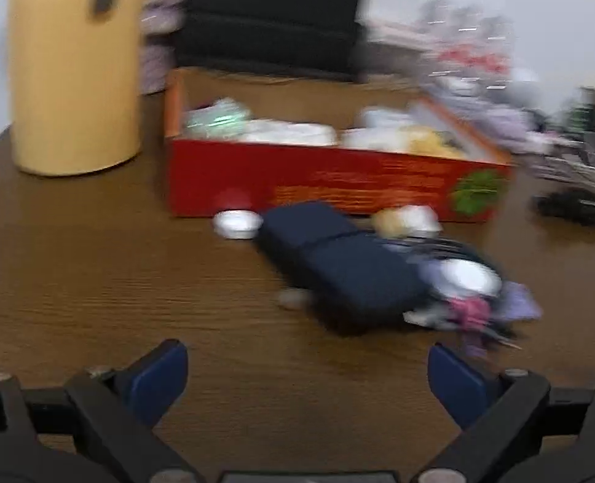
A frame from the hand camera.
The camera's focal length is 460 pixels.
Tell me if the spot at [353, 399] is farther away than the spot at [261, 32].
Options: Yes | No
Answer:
No
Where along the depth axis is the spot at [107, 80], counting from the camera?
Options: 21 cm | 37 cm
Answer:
37 cm
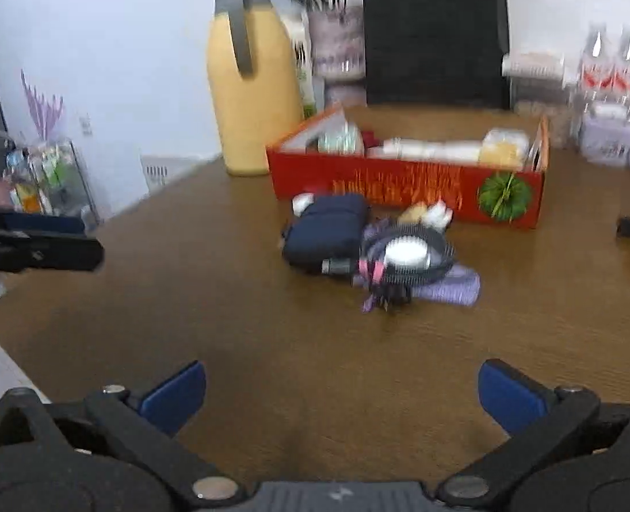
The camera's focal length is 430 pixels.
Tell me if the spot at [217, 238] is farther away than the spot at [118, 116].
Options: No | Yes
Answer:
No
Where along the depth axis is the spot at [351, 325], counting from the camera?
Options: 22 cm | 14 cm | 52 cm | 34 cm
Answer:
34 cm
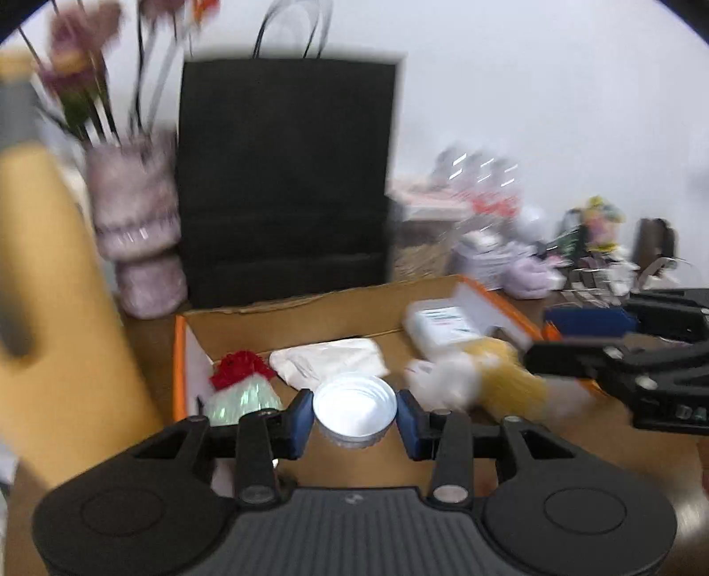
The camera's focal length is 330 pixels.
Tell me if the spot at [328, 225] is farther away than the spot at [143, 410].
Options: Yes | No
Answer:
Yes
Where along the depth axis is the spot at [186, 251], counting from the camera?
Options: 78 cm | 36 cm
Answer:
36 cm
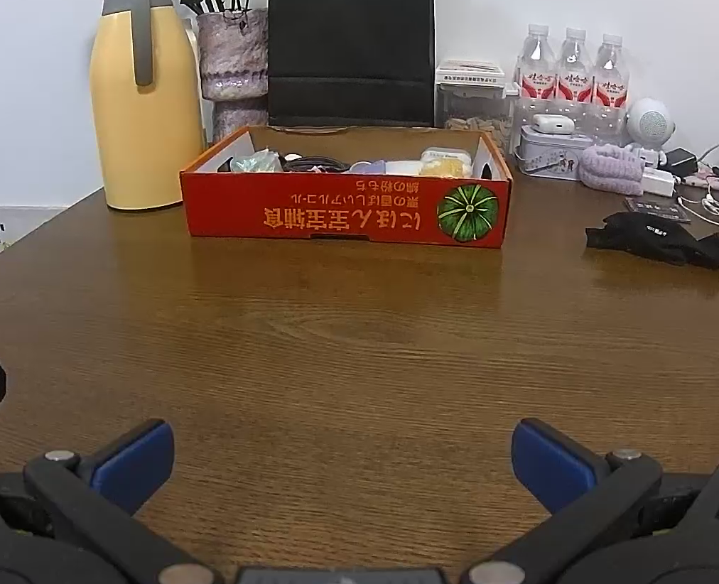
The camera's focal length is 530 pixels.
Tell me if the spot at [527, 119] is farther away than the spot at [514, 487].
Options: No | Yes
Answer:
Yes
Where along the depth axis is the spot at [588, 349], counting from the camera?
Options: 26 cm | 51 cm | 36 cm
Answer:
36 cm
